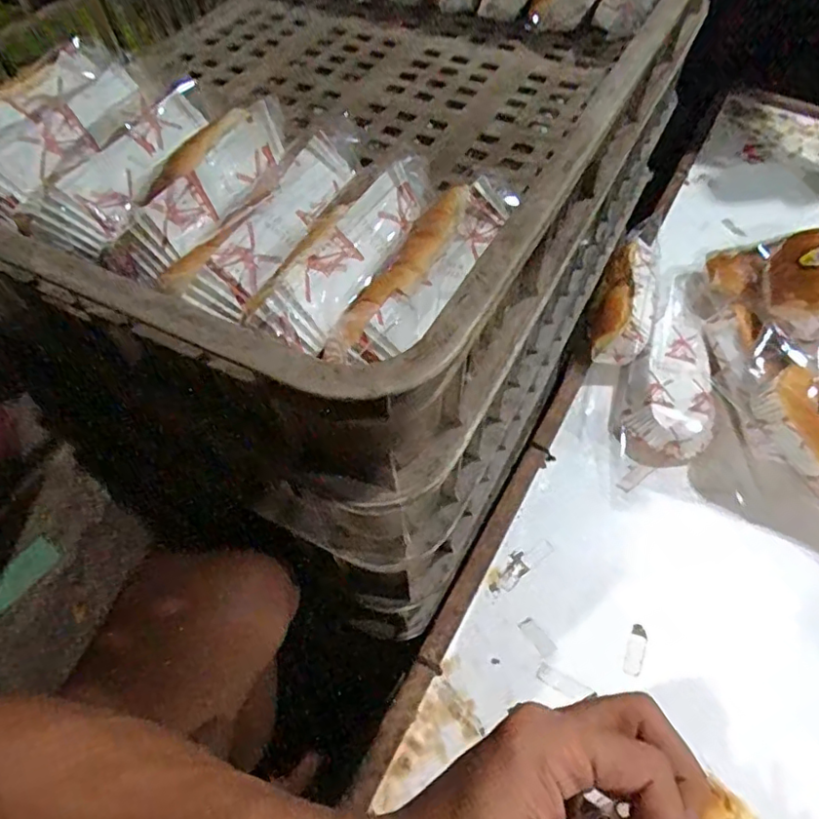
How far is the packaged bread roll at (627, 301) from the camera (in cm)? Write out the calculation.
Opposite edges: (633, 237), (618, 366)
Physical size ≈ 13.1 cm
Apparent size = √((633 - 618)² + (366 - 237)²) = 130 px
Focal length ≈ 580 px
Distance = focal length · physical size / apparent size = 580 · 13.1 / 130 = 58.4 cm
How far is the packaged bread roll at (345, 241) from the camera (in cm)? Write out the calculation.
Opposite edges: (411, 154), (279, 335)
Physical size ≈ 10.3 cm
Apparent size = √((411 - 279)² + (335 - 154)²) = 224 px
Distance = focal length · physical size / apparent size = 580 · 10.3 / 224 = 26.7 cm
